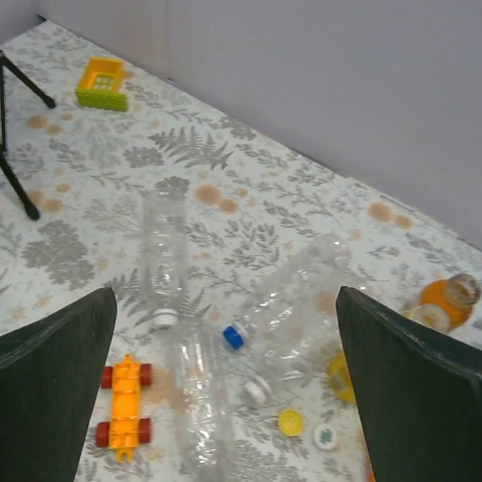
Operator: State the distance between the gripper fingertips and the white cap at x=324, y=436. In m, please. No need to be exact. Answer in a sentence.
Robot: The separation between the fingertips and the white cap at x=324, y=436 measures 0.40 m.
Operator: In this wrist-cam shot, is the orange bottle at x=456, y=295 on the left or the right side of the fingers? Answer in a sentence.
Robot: With the gripper as reference, the orange bottle at x=456, y=295 sits to the right.
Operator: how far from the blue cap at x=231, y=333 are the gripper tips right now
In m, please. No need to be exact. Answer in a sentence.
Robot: From the fingertips, the distance to the blue cap at x=231, y=333 comes to 0.36 m.
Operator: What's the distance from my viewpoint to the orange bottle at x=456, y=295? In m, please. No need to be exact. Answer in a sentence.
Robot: The orange bottle at x=456, y=295 is at a depth of 0.47 m.
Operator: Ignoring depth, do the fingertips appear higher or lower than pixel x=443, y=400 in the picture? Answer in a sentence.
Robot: The fingertips are higher in the picture.
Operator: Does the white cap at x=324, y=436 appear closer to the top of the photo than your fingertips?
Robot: No.
